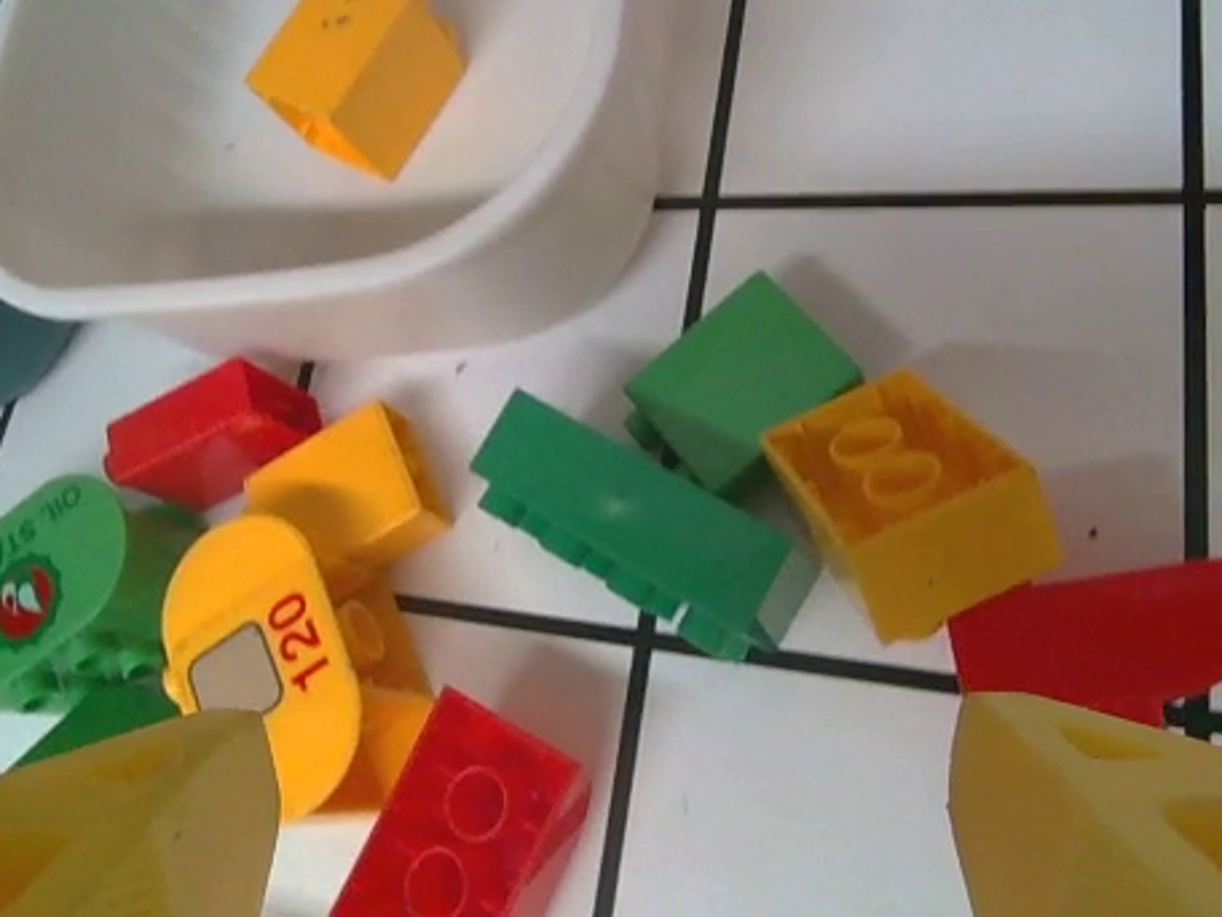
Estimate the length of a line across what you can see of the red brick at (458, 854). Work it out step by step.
Actual size ≈ 3.5 cm
Edge pixels: (380, 814), (547, 899)
Size in pixels = √((547 − 380)² + (899 − 814)²) = 187 px
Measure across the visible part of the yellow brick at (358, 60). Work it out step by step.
Actual size ≈ 4.3 cm
Edge pixels: (293, 16), (437, 114)
Size in pixels = √((437 − 293)² + (114 − 16)²) = 174 px
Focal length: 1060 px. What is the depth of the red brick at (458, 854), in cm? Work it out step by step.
Depth = focal length × actual size / size in pixels = 1060 × 3.5 / 187 = 19.8 cm
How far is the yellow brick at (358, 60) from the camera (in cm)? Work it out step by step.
Depth = focal length × actual size / size in pixels = 1060 × 4.3 / 174 = 26.2 cm
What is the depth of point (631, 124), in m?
0.210
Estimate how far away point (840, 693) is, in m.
0.200
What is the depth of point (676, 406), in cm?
21.5
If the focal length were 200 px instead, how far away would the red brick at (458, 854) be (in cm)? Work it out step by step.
Depth = focal length × actual size / size in pixels = 200 × 3.5 / 187 = 3.7 cm
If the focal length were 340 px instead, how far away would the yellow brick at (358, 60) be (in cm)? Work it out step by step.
Depth = focal length × actual size / size in pixels = 340 × 4.3 / 174 = 8.4 cm
